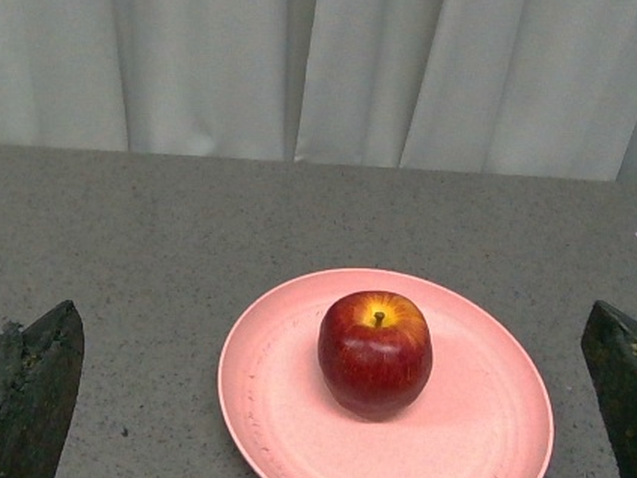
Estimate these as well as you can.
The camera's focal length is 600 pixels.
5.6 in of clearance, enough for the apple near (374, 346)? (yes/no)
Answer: yes
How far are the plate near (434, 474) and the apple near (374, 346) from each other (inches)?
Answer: approximately 3.6 in
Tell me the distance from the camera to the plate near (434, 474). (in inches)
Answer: approximately 15.1 in
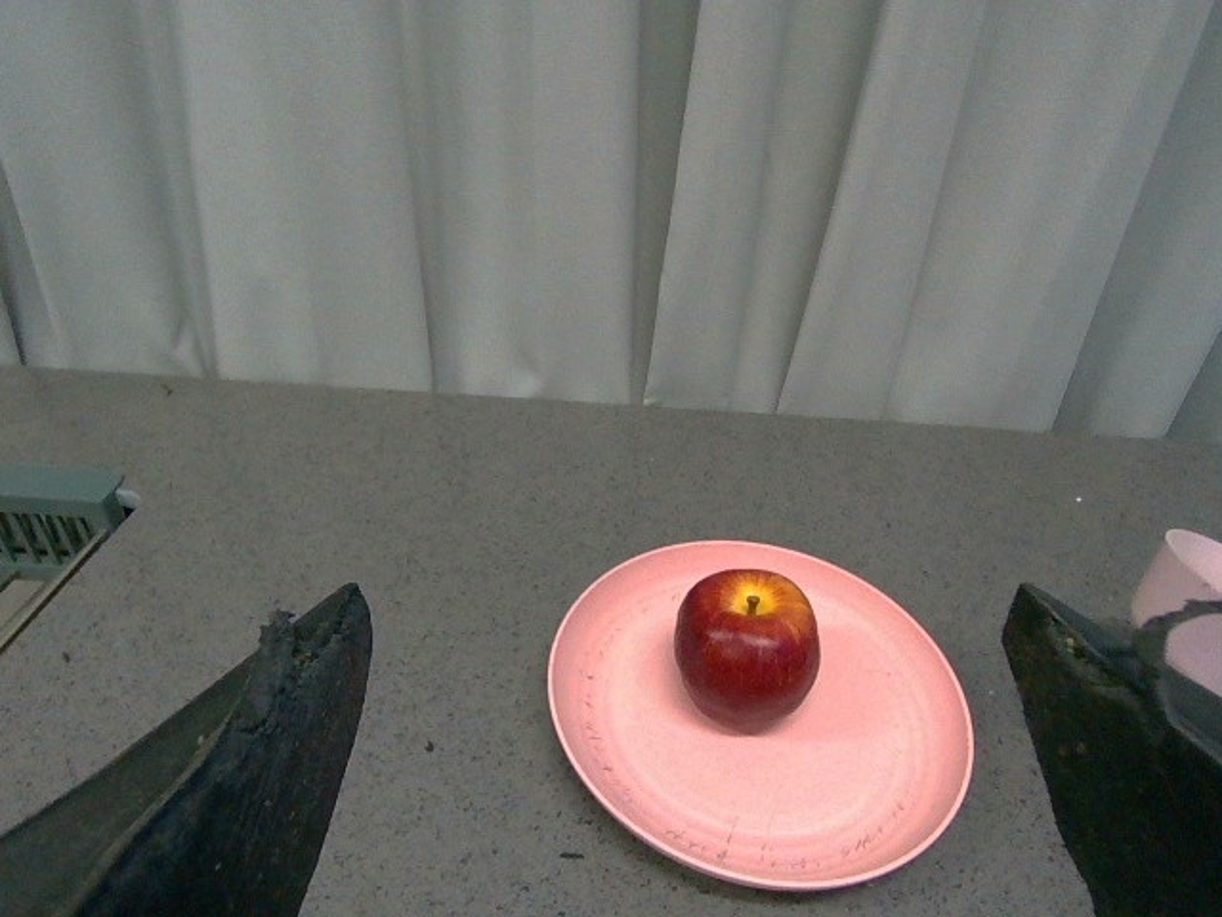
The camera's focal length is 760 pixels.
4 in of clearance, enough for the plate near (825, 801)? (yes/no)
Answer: no
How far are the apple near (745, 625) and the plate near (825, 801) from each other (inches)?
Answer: approximately 3.9 in
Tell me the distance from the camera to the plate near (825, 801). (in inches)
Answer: approximately 15.1 in
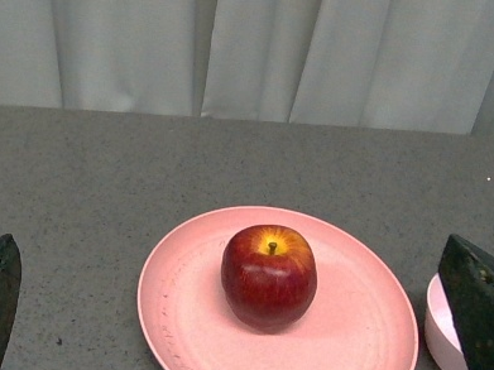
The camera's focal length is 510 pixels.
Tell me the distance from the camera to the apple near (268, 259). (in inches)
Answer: approximately 15.2 in
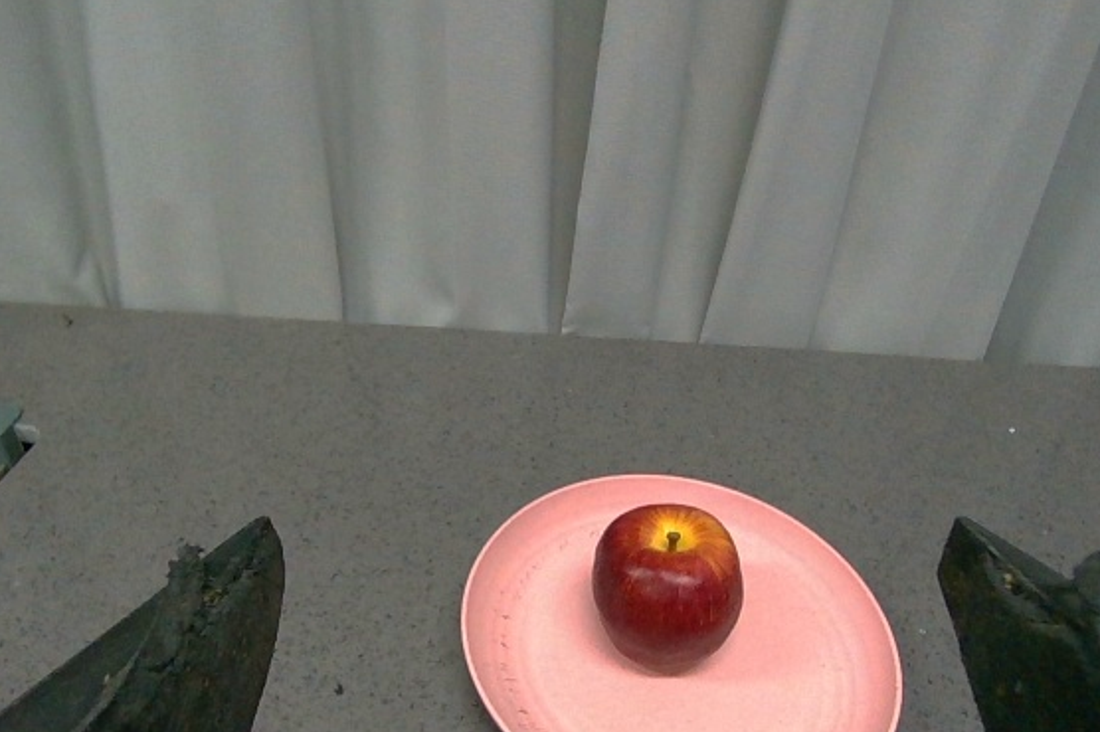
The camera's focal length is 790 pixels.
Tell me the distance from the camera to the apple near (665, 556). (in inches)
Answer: approximately 15.2 in
